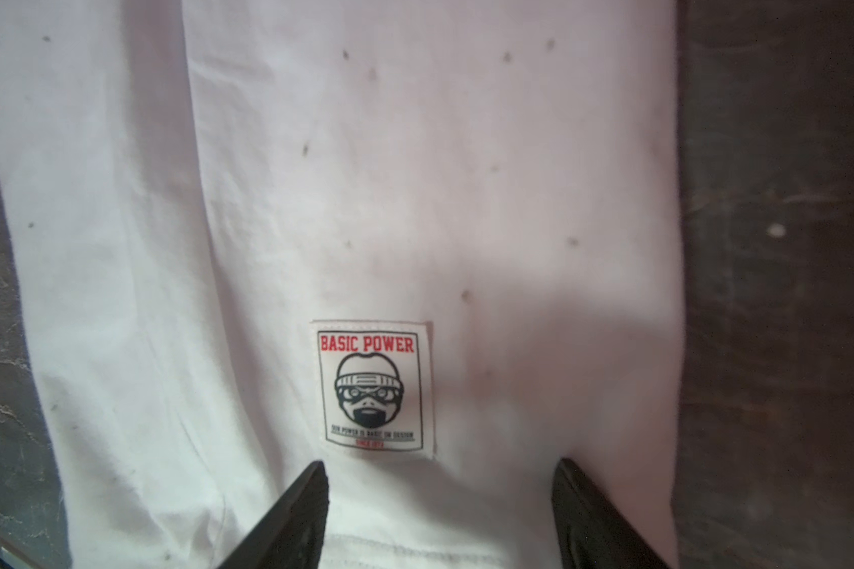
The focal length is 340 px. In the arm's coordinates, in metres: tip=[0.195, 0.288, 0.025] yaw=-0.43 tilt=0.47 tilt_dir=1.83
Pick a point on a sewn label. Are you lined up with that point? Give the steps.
Sewn label: at (374, 388)
Spot straight below the gripper: (441, 465)
Error right in the image ≈ -0.020 m
Error up in the image ≈ 0.022 m
Image right, in the arm's axes = (cos(yaw), sin(yaw)) = (cos(-0.43), sin(-0.43)) = (0.909, -0.417)
Image up, in the arm's axes = (-sin(yaw), cos(yaw)) = (0.417, 0.909)
Move = error right · image right + error up · image up = -0.020 · (0.909, -0.417) + 0.022 · (0.417, 0.909) = (-0.009, 0.028) m
New position = tip + move = (0.195, 0.288) + (-0.009, 0.028) = (0.186, 0.316) m
Distance to move = √((-0.009)² + 0.028²) = 0.029 m
Lined up (within 0.02 m)? 0.029 ≥ 0.02, so no
